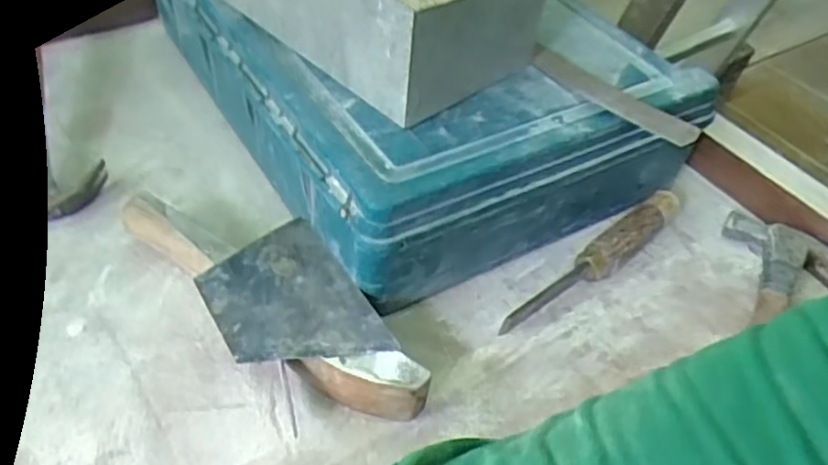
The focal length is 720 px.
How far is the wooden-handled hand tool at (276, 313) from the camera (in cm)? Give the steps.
Opposite edges: (127, 203), (423, 408)
Actual span across the view ≈ 25.5 cm
Span in pixels = sqrt((423 - 127)^2 + (408 - 203)^2) = 360 px
Depth = focal length * actual span / span in pixels = 720 * 25.5 / 360 = 51.0 cm
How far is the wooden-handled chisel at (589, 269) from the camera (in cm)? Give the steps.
Opposite edges: (499, 335), (674, 192)
Actual span across the view ≈ 17.8 cm
Span in pixels = sqrt((674 - 499)^2 + (335 - 192)^2) = 226 px
Depth = focal length * actual span / span in pixels = 720 * 17.8 / 226 = 56.7 cm
